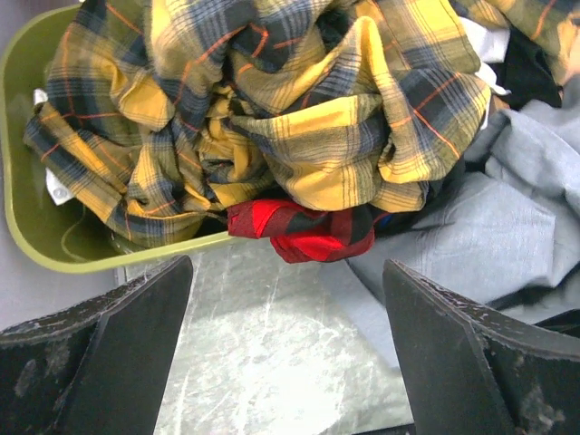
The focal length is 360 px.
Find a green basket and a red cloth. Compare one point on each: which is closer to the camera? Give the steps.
Green basket: at (23, 227), depth ≈ 32.1 cm
Red cloth: at (304, 231), depth ≈ 27.8 cm
Comparison: 27.8 < 32.1
Closer: red cloth
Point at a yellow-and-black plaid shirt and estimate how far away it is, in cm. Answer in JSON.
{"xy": [272, 118], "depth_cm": 21.1}
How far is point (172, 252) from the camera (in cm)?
30.6
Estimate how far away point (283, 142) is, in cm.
21.7
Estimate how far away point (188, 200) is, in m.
0.371
